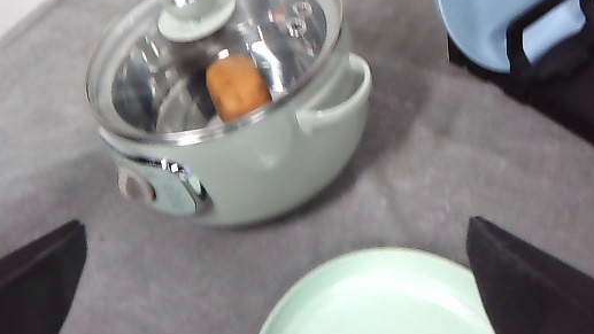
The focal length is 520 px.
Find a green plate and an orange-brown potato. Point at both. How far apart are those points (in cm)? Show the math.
Green plate: pixel (383, 316), depth: about 38.7 cm
Orange-brown potato: pixel (234, 83), depth: about 47.1 cm
Offset across the image: about 21.3 cm
Depth offset = 47.1 - 38.7 = 8.4 cm
Distance = sqrt(offset across the image^2 + depth offset^2) = sqrt(21.3^2 + 8.4^2) = 22.9 cm
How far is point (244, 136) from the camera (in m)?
0.383
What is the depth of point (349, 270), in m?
0.405
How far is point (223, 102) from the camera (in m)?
0.468
